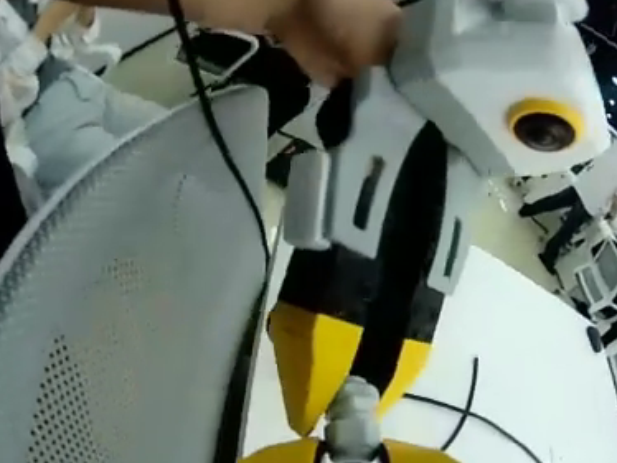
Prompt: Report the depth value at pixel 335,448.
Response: Around 10.2 centimetres.

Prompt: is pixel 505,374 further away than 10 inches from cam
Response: Yes.

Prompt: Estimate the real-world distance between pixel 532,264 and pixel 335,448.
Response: Around 372.3 centimetres.

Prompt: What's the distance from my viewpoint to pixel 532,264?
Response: Around 304.1 centimetres.

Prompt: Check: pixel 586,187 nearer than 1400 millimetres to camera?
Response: No.

